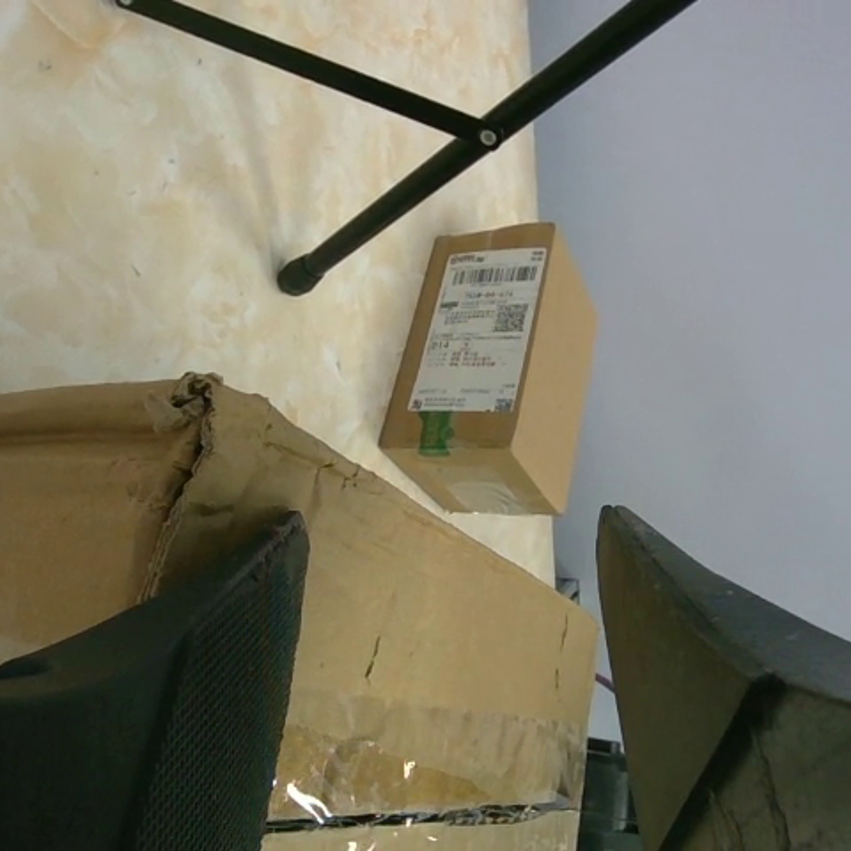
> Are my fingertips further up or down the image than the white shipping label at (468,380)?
Down.
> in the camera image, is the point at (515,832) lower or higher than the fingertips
Lower.
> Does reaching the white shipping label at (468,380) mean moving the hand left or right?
Right.
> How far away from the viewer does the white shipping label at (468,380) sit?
50.6 centimeters.
